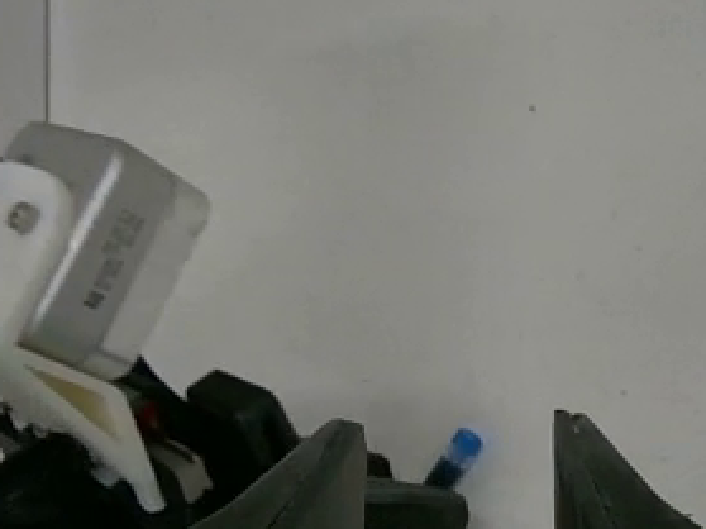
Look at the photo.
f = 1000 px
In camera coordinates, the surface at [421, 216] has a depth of 36.8 cm.
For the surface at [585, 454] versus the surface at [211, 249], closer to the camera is the surface at [585, 454].
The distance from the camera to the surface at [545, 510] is 31.6 cm.
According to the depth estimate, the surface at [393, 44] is 39.1 cm from the camera.
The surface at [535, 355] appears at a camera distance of 32.9 cm.
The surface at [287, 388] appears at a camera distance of 39.3 cm.
